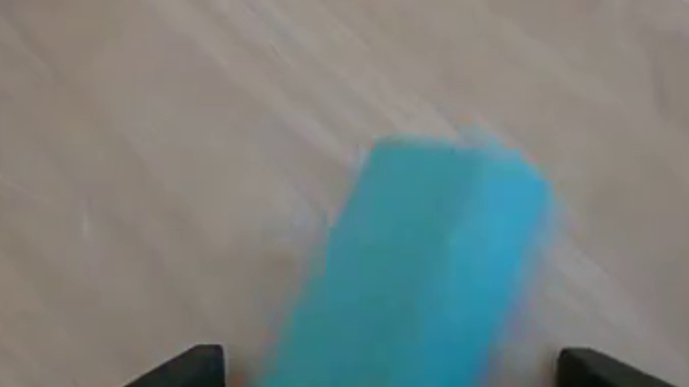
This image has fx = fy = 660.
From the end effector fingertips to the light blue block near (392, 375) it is 15 mm.
